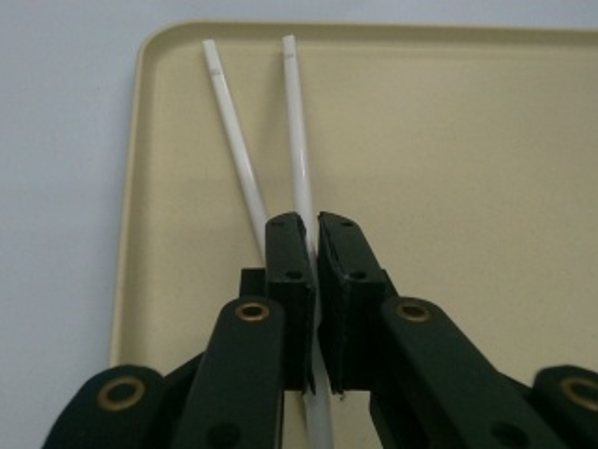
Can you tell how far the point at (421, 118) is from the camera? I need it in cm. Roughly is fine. 22 centimeters
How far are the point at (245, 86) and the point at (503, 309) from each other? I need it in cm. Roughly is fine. 16 centimeters
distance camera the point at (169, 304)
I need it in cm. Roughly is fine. 14 centimeters
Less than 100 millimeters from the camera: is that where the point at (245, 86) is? no
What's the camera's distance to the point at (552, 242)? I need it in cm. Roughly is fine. 18 centimeters
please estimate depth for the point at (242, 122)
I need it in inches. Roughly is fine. 8 inches
